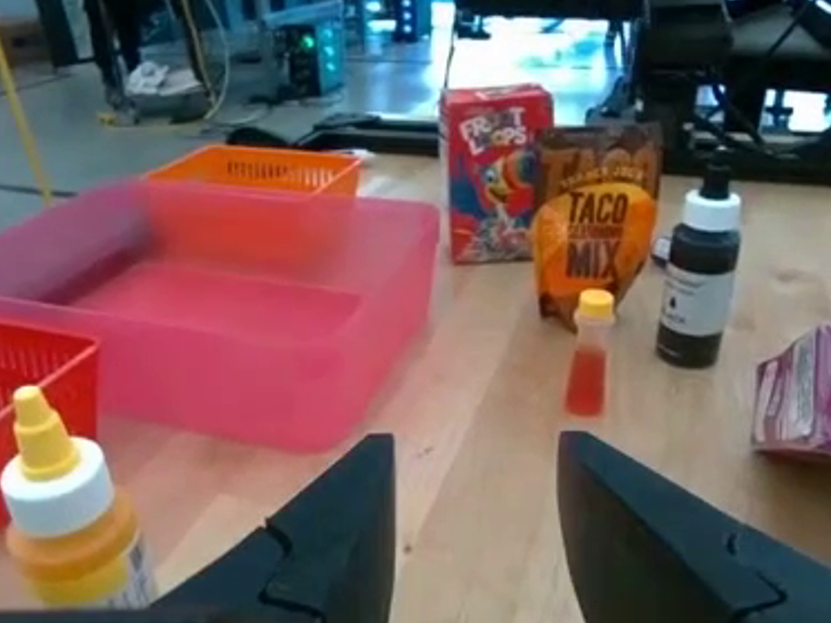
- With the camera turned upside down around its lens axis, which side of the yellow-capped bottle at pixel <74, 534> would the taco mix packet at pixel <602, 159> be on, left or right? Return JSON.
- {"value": "left"}
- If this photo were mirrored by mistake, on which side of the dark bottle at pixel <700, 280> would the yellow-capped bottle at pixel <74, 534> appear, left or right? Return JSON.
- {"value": "right"}
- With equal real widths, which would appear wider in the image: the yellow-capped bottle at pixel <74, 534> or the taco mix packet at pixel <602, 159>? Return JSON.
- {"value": "the yellow-capped bottle"}
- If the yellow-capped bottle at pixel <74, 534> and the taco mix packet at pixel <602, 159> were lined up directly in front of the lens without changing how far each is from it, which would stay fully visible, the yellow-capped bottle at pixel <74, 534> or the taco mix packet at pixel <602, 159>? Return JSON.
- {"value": "the yellow-capped bottle"}
